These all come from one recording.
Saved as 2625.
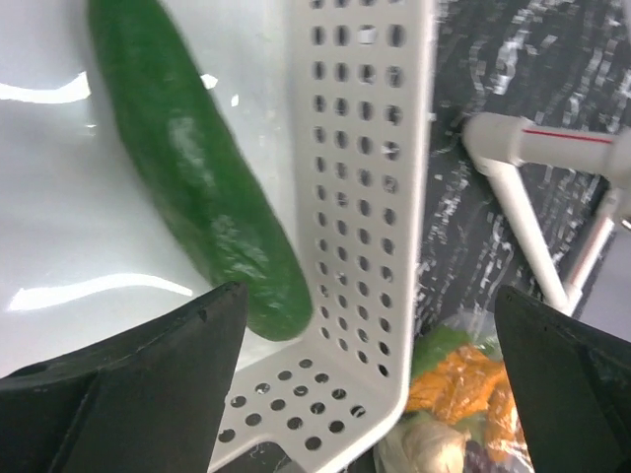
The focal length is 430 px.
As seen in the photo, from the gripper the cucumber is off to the left.
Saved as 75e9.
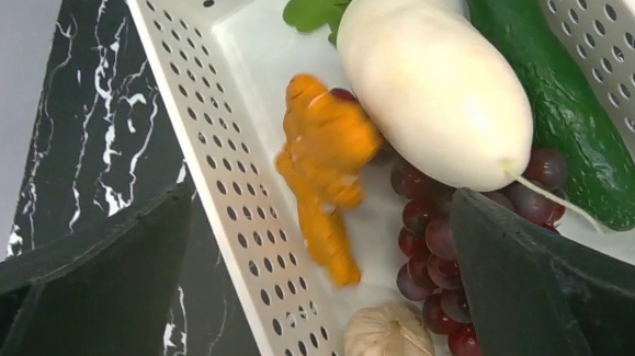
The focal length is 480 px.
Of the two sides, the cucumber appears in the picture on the right.
